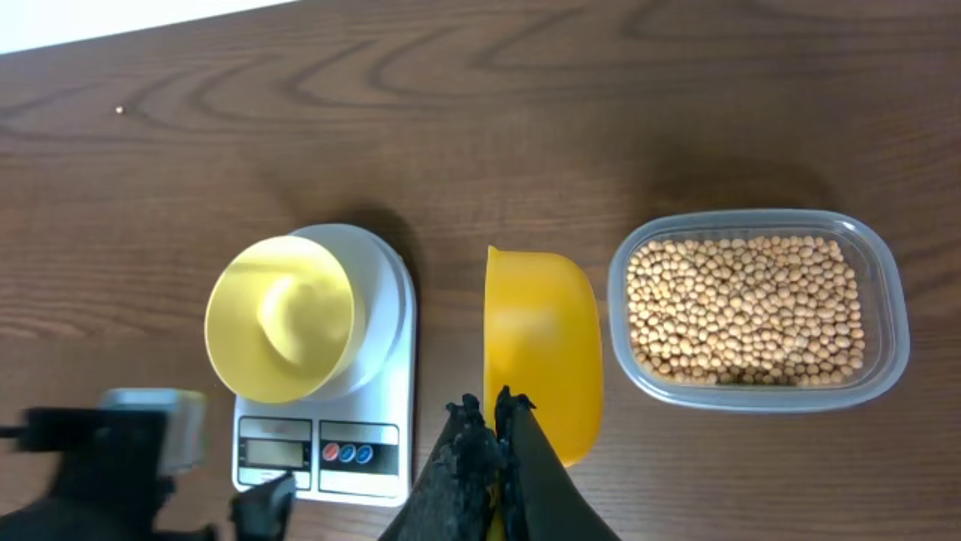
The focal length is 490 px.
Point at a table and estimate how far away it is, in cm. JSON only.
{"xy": [182, 151], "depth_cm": 50.4}
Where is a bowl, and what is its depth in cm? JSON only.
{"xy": [283, 314], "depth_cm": 39.1}
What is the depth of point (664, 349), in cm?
31.1
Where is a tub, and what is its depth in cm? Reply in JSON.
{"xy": [888, 301], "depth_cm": 27.5}
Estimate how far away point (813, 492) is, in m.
0.325
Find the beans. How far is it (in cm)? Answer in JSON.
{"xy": [745, 307], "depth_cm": 30.7}
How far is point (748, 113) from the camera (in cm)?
39.0
